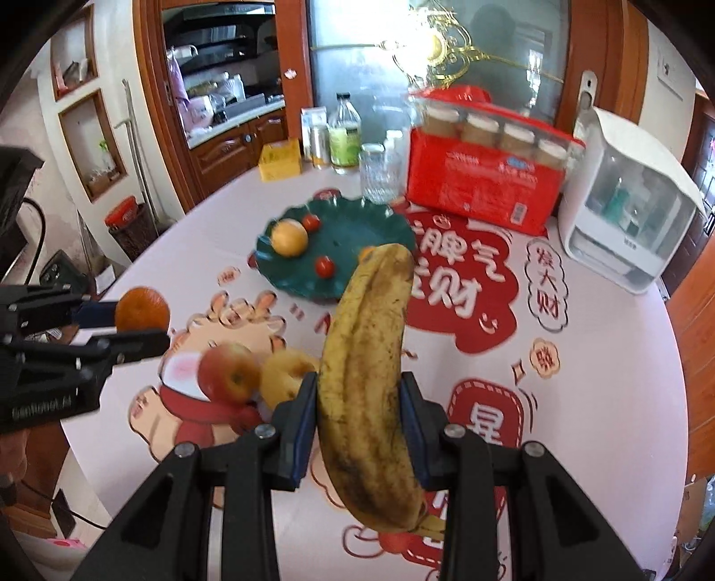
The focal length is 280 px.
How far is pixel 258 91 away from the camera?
134.1 centimetres

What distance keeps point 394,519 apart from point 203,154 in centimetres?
157.0

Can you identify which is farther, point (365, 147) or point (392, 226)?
point (365, 147)

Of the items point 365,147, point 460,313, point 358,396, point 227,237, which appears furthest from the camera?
point 365,147

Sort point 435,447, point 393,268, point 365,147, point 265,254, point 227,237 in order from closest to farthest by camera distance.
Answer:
point 435,447 < point 393,268 < point 265,254 < point 227,237 < point 365,147

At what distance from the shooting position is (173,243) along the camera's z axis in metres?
0.46

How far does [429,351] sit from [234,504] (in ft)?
0.92

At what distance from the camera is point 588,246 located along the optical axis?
1.195 feet

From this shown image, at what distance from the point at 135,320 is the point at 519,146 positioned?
1.695 ft

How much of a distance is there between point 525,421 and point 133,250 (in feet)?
5.35

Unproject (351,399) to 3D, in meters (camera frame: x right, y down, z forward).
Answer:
(-0.003, 0.033, 0.094)

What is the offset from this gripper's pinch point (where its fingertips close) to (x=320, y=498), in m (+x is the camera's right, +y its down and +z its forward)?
(-0.037, 0.143, 0.079)

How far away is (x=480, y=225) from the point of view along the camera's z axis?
45.6 centimetres

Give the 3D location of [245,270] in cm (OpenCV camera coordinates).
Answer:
(-17.5, -5.7, 39.5)

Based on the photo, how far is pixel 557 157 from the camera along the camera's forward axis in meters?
0.31

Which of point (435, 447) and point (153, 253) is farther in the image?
point (153, 253)

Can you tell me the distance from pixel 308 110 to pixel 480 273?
58.9 cm

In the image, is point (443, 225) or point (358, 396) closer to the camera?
point (358, 396)

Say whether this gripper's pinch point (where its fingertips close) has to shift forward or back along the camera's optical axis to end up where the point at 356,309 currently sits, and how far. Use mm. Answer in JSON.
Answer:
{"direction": "back", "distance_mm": 20}

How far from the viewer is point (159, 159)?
0.94 m

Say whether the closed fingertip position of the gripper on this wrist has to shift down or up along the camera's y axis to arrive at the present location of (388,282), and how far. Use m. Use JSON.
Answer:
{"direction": "up", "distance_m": 0.048}

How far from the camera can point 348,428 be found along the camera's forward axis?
0.295 ft

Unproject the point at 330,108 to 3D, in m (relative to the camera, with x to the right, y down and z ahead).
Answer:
(-0.075, -0.523, 0.577)

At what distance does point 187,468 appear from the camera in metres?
0.06

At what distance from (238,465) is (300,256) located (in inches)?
14.31

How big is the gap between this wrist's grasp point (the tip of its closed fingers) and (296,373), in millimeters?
123

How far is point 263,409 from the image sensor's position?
0.867ft
